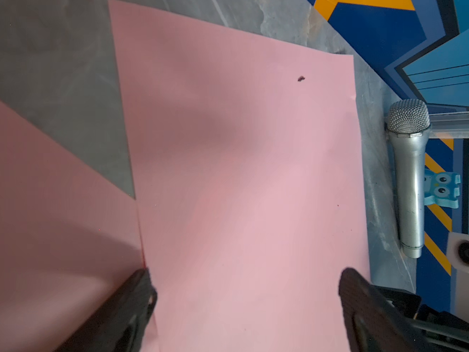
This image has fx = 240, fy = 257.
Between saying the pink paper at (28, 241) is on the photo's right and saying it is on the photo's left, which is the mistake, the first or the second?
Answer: the first
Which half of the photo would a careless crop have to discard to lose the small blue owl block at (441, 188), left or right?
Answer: right
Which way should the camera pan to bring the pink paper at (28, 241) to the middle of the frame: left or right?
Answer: left
